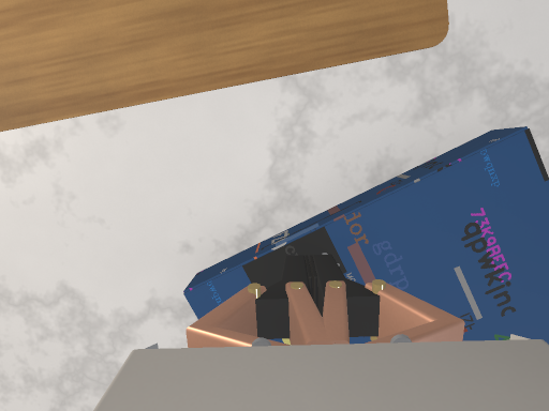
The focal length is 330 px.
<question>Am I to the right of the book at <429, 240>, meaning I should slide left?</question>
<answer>no</answer>
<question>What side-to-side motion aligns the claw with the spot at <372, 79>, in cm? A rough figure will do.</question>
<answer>3 cm right.</answer>
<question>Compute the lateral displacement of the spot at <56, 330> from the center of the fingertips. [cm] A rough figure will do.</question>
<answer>Should be 15 cm left.</answer>
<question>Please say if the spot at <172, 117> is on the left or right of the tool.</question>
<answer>Left for the spot at <172, 117>.</answer>
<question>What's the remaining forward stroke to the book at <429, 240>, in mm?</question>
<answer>Something like 9 mm.</answer>
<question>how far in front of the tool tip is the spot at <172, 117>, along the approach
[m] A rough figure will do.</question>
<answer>Around 0.04 m to go.</answer>
